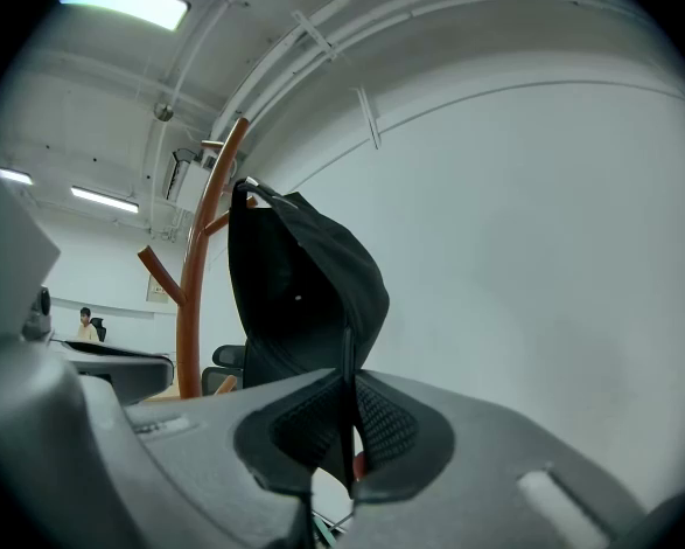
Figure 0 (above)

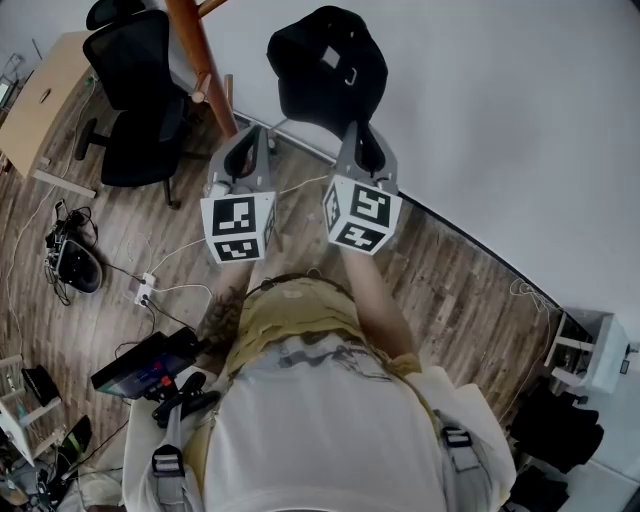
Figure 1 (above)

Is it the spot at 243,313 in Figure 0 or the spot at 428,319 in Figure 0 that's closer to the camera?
spot at 243,313 in Figure 0
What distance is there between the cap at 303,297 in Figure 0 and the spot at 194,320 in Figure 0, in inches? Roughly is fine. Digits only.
6
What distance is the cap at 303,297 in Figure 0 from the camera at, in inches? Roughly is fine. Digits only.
7
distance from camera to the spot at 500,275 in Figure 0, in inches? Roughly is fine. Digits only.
15
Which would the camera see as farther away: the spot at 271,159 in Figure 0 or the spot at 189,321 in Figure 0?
spot at 271,159 in Figure 0
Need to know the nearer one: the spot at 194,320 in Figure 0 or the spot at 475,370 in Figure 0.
spot at 194,320 in Figure 0
